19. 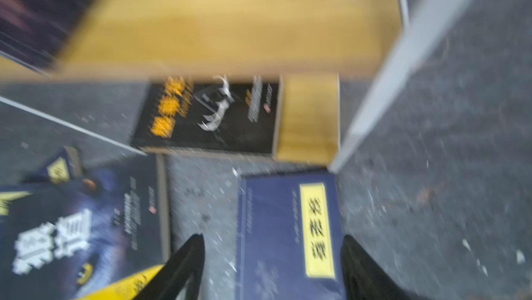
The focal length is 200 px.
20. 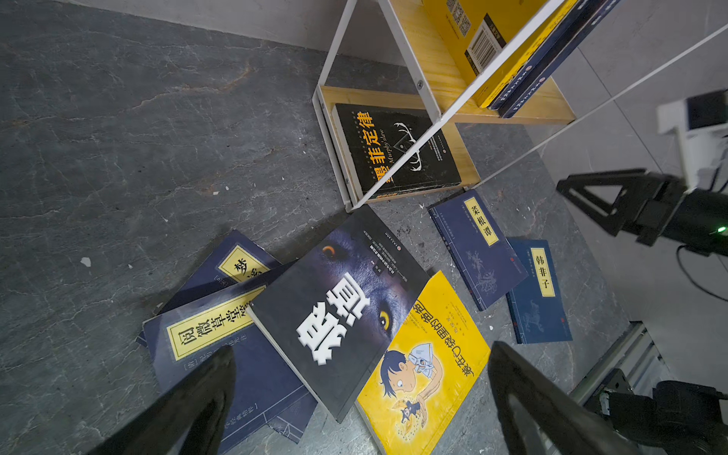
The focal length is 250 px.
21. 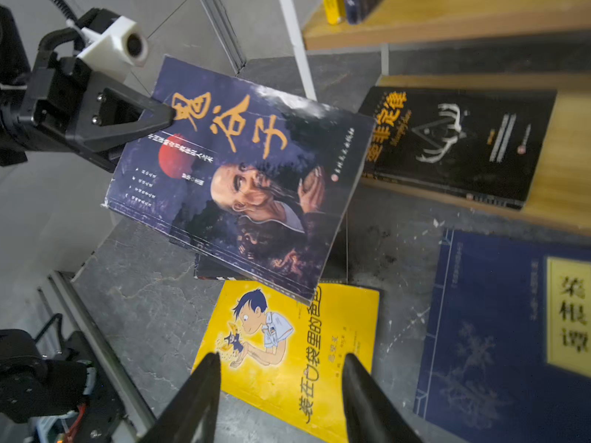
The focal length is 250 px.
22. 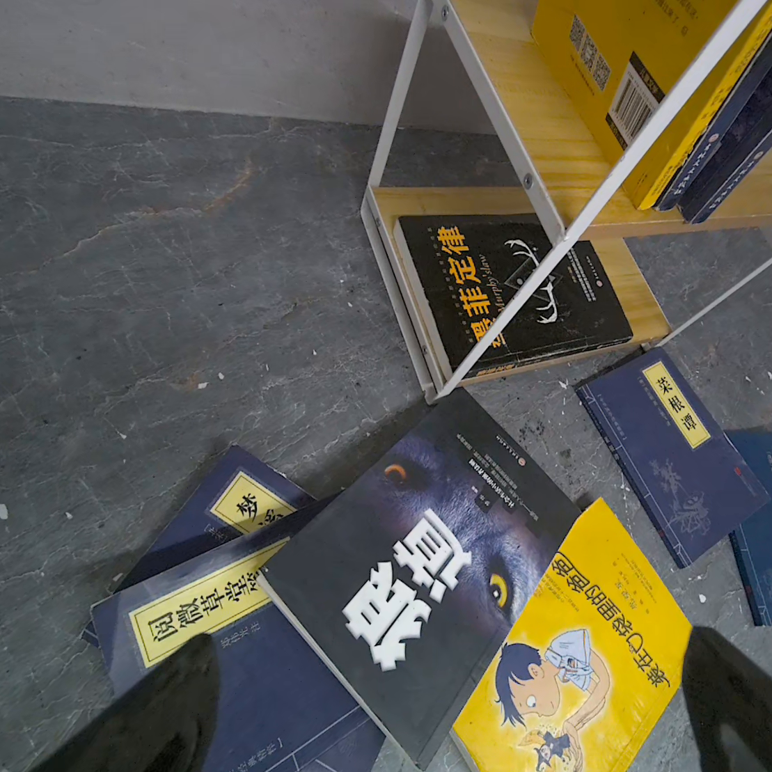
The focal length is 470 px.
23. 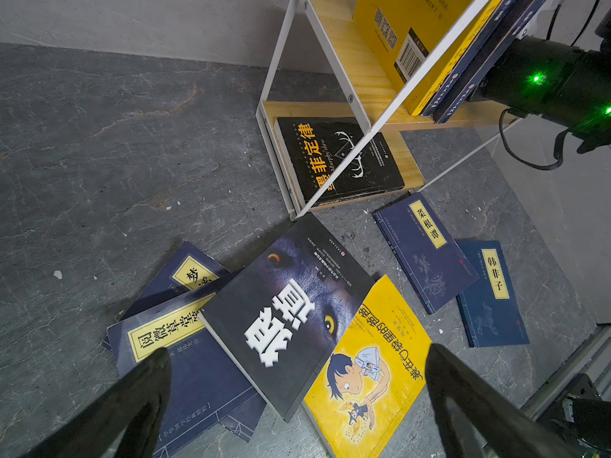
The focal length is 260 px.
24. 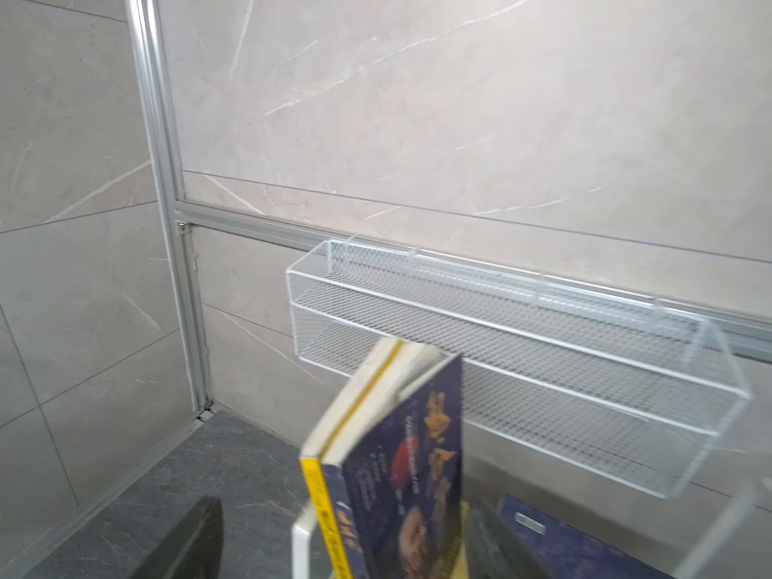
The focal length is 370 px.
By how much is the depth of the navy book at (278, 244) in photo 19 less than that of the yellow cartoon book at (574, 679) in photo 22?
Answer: 102 mm.
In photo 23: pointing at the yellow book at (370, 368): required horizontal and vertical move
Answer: Right 97 mm and down 235 mm.
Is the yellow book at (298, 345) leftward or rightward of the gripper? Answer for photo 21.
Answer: Right.
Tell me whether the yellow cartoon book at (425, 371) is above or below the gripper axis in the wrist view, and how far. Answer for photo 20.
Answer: Down 231 mm.
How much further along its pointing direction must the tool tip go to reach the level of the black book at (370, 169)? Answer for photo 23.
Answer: 374 mm.
